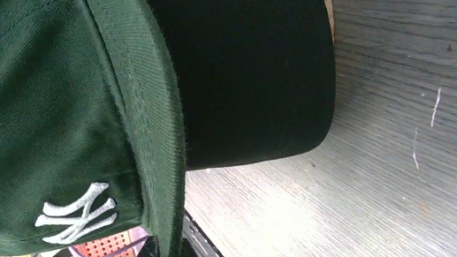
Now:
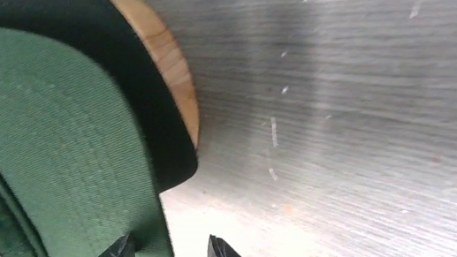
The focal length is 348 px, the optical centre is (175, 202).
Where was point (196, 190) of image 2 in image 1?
[305, 161]
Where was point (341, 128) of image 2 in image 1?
out of view
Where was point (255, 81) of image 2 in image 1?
[428, 36]
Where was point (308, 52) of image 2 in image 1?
out of view
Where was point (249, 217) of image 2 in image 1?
[365, 205]
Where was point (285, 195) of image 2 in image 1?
[425, 190]
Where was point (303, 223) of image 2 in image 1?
[441, 229]
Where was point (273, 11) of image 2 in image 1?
out of view
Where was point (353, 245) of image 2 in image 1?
out of view
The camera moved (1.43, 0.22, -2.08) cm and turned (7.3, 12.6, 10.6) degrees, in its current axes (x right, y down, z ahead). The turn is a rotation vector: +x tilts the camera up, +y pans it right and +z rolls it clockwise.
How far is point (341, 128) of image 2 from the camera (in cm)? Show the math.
In image 1: out of view, so can't triangulate
Depth: about 16.3 cm
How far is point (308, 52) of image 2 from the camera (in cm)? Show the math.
In image 1: out of view, so can't triangulate
Depth: about 15.9 cm
